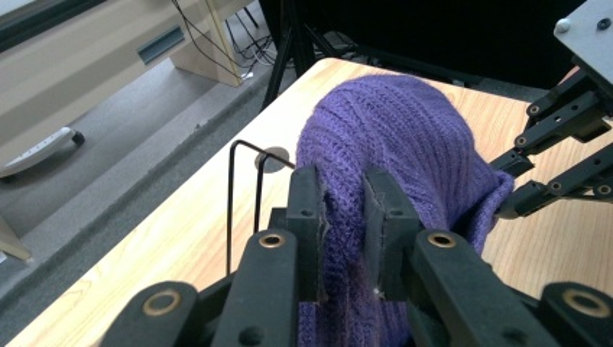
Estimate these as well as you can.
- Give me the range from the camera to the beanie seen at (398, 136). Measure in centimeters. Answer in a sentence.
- It's 12.8 cm away.
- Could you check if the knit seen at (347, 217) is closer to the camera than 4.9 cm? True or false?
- False.
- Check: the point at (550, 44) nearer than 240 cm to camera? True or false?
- True.
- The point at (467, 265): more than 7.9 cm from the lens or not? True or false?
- False.
